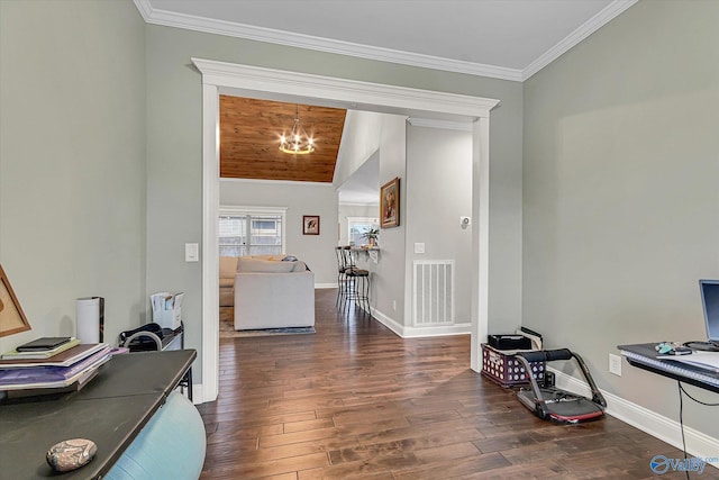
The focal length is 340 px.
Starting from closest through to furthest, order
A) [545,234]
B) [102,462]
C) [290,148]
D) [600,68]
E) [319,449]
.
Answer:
[102,462], [319,449], [600,68], [545,234], [290,148]

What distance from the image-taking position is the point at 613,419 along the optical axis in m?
2.26

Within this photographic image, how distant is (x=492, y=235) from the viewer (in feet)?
10.3

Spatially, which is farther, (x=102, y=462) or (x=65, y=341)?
(x=65, y=341)

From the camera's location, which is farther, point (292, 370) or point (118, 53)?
point (292, 370)

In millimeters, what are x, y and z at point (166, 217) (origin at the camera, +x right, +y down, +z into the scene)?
(-1377, -161, 2459)

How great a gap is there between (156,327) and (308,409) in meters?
1.13

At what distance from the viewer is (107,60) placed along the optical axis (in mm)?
1871

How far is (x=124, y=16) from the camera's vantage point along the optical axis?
207 centimetres

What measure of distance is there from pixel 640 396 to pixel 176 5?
395 centimetres

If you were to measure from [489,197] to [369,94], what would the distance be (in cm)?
140

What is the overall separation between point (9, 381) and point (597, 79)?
3.44 metres

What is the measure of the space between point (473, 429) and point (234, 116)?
6467 millimetres

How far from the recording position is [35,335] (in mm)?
1319

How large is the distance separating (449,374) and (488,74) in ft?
8.89

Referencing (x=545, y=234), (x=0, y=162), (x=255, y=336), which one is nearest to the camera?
(x=0, y=162)

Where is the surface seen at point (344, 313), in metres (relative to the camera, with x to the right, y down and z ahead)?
(-0.25, 1.21, 5.72)

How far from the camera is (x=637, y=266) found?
2162 mm

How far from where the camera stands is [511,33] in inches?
102

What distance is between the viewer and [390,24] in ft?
8.18

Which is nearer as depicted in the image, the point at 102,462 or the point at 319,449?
the point at 102,462

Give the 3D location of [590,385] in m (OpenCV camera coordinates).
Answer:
(1.63, 1.02, 2.43)

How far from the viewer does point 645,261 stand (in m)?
2.12
